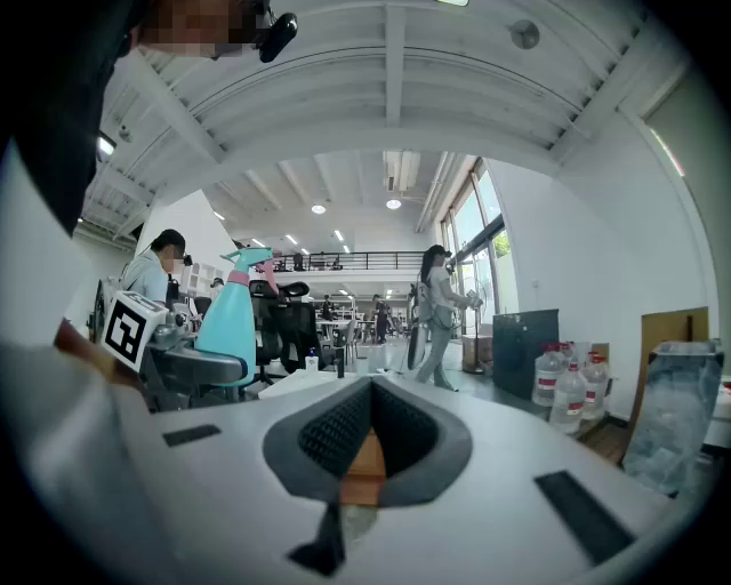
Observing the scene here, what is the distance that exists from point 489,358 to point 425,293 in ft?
6.274

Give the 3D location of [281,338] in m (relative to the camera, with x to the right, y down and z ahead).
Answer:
(-0.845, 0.438, 1.475)

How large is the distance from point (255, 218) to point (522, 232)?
8.942m

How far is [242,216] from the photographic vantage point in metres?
5.986

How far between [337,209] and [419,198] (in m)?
3.286

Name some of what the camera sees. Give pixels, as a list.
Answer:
- bottle [230,321]

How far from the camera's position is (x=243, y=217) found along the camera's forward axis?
611.8 centimetres

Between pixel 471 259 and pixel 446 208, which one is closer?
pixel 471 259

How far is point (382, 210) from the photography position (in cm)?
671.6

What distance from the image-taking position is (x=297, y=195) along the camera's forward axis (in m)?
5.959

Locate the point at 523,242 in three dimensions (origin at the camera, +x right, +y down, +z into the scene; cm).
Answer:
(218.8, -71.0, 197.8)

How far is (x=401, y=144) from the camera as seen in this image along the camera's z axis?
1.277 m

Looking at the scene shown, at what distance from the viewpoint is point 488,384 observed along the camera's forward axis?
1.814 meters

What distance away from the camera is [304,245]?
6914 mm

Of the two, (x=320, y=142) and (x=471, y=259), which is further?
(x=471, y=259)

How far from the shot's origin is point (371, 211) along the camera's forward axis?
264.68 inches

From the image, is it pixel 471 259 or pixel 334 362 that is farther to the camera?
pixel 471 259

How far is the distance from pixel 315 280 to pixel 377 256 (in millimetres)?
2637
